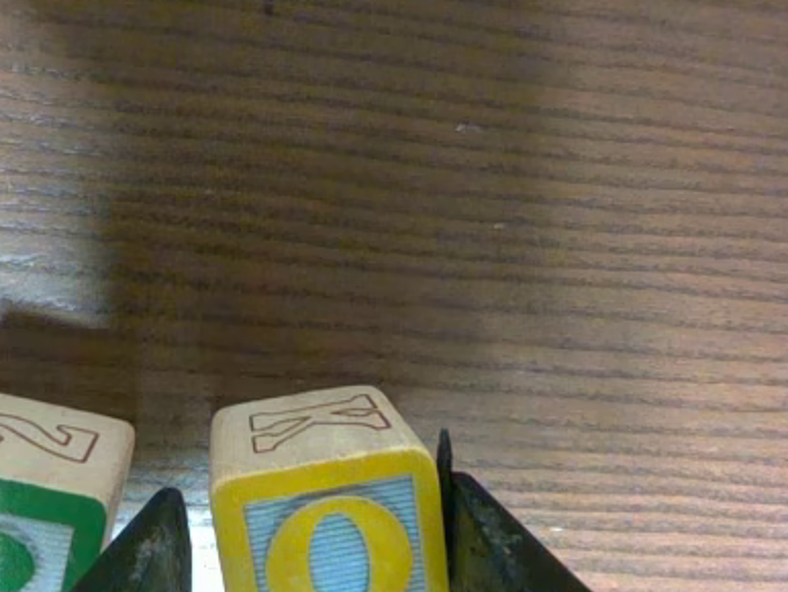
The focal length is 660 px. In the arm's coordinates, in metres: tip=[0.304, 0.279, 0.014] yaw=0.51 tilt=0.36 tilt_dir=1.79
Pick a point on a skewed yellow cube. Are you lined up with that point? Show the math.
Skewed yellow cube: at (327, 507)
Spot straight below the gripper: (297, 544)
Error right in the image ≈ 0.003 m
Error up in the image ≈ 0.009 m
Image right, in the arm's axes = (cos(yaw), sin(yaw)) = (cos(0.51), sin(0.51)) = (0.873, 0.488)
Image up, in the arm's axes = (-sin(yaw), cos(yaw)) = (-0.488, 0.873)
Move = error right · image right + error up · image up = 0.003 · (0.873, 0.488) + 0.009 · (-0.488, 0.873) = (-0.002, 0.009) m
Target = tip + move = (0.304, 0.279) + (-0.002, 0.009) = (0.302, 0.288) m
Length of the move = √((-0.002)² + 0.009²) = 0.009 m
Lined up (within 0.02 m)? 0.009 < 0.02, so yes
